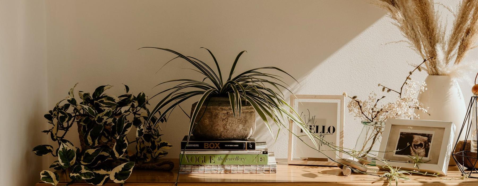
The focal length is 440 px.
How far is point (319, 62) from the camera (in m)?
1.724
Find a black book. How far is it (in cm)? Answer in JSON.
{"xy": [218, 144], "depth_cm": 144.1}
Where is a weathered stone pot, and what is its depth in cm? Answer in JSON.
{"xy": [223, 120], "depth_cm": 143.4}
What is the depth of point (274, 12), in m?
1.694
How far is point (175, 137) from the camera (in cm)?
170.2
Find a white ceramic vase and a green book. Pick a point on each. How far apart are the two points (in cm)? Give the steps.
White ceramic vase: pixel (443, 102), depth ≈ 154.9 cm
Green book: pixel (223, 159), depth ≈ 144.5 cm
Offset in the image plane ≈ 79.0 cm
Depth offset = 154.9 − 144.5 = 10.4 cm
Straight-line distance = √(offset in the image plane² + depth offset²) = √(79.0² + 10.4²) = 79.7 cm
